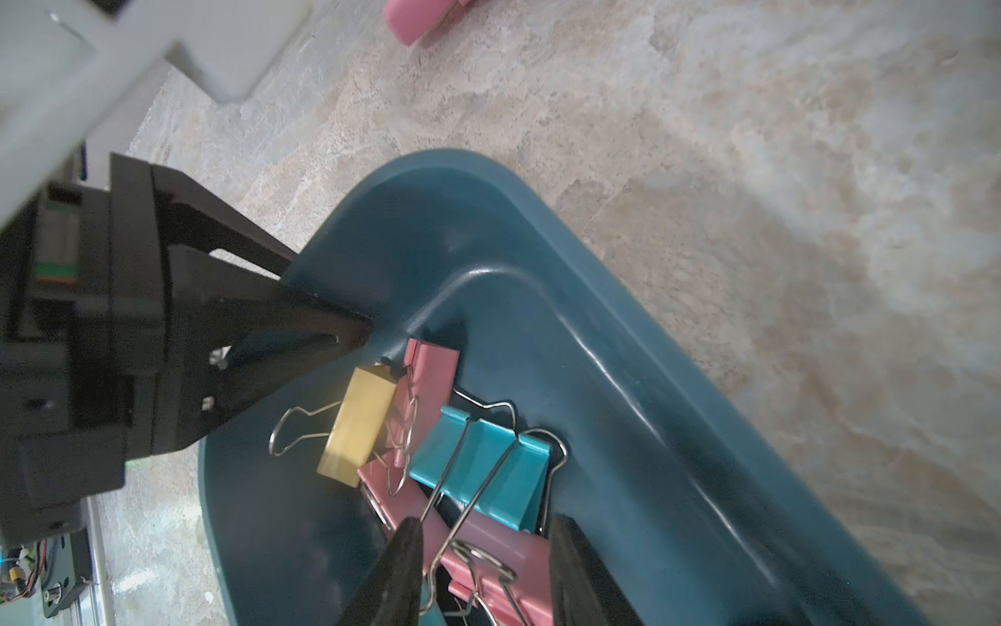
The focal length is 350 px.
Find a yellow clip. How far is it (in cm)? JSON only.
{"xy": [366, 402], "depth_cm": 16.1}
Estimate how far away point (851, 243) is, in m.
0.11
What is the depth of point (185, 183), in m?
0.12
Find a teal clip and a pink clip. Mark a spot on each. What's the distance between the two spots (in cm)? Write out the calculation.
Teal clip: pixel (509, 501), depth ≈ 12.9 cm
Pink clip: pixel (425, 383), depth ≈ 15.3 cm
Offset in the image plane ≈ 5.0 cm
Depth offset = 15.3 − 12.9 = 2.4 cm
Straight-line distance = √(offset in the image plane² + depth offset²) = √(5.0² + 2.4²) = 5.5 cm
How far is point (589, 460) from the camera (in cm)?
13.6
